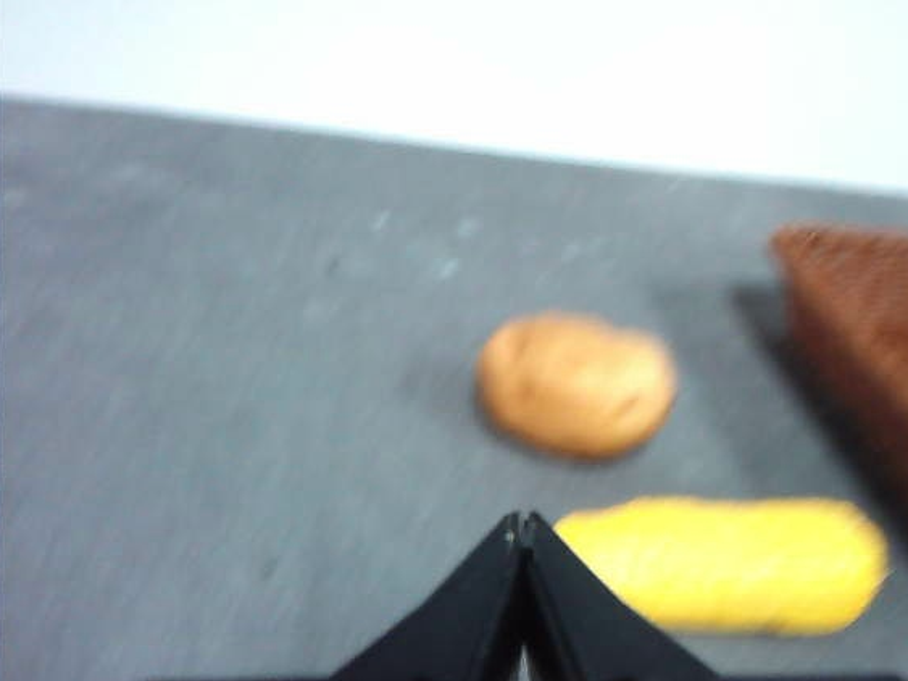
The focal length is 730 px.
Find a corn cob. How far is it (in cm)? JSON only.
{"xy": [729, 562], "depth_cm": 26.2}
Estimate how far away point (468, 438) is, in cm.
35.5
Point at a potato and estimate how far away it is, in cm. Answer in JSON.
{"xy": [574, 384], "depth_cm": 32.1}
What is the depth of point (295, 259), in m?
0.481
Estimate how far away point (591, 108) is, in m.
0.709
